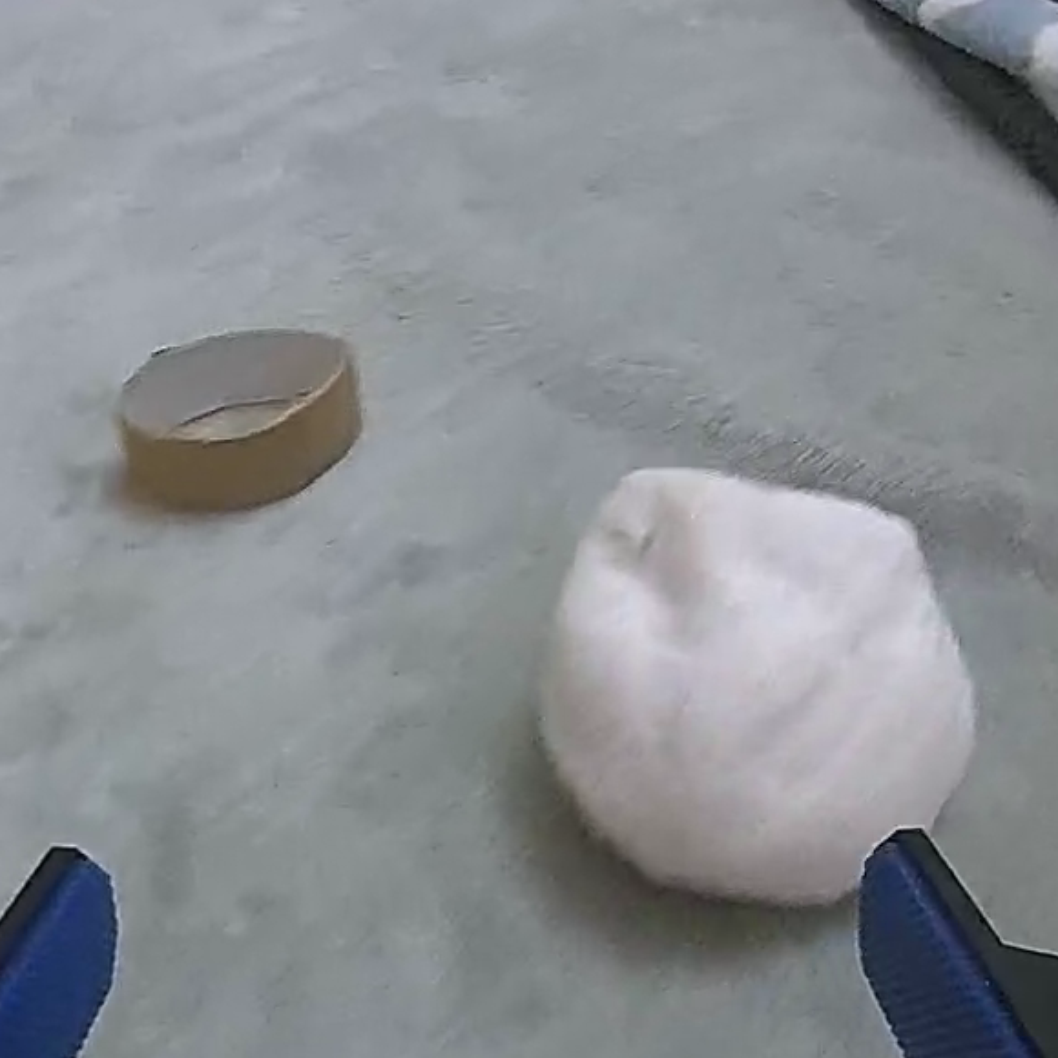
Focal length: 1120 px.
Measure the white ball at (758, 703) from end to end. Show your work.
True size ~ 6.2 cm
Edges: (720, 894), (802, 492)
Apparent size = sqrt((802 - 720)**2 + (894 - 492)**2) = 410 px
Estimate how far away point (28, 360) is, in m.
0.307
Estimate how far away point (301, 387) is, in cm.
25.0
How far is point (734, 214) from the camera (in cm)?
33.1
